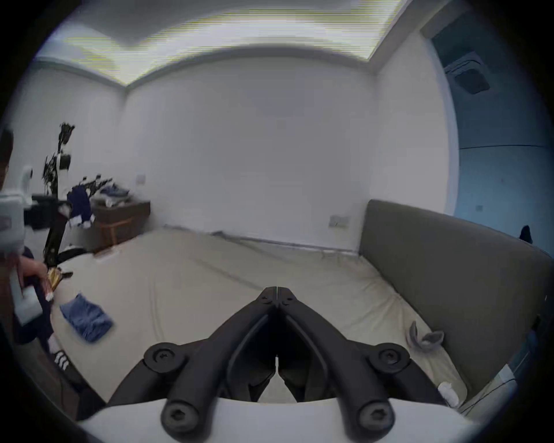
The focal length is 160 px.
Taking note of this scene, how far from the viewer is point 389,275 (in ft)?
2.816

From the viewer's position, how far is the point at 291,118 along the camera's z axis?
48.57 inches

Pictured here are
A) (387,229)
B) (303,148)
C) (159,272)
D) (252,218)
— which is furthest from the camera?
(252,218)

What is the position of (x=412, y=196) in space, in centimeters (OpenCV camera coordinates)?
(83.8, -15.7, 78.1)

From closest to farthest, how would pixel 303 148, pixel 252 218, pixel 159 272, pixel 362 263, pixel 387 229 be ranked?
pixel 159 272
pixel 387 229
pixel 362 263
pixel 303 148
pixel 252 218

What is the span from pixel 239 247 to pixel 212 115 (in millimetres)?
1246

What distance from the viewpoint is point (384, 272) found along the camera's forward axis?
0.930m

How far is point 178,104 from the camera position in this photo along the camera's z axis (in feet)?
4.059

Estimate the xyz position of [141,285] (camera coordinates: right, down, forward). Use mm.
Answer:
(-656, 309, 580)

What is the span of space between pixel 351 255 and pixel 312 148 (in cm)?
97.6

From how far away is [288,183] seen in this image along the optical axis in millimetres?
1362

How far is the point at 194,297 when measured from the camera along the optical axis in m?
0.617

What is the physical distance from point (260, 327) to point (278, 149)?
140.2 cm

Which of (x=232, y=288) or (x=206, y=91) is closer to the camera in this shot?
(x=232, y=288)

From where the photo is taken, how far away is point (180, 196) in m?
1.454

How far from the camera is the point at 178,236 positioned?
4.144ft

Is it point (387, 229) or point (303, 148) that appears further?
point (303, 148)

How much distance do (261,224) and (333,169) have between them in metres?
0.799

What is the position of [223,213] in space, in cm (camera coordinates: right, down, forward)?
(-49.5, -8.0, 146.0)

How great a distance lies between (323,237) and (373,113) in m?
1.292

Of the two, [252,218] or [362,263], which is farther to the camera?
[252,218]

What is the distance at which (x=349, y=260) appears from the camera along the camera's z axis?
1.192 meters

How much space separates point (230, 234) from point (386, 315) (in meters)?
1.360
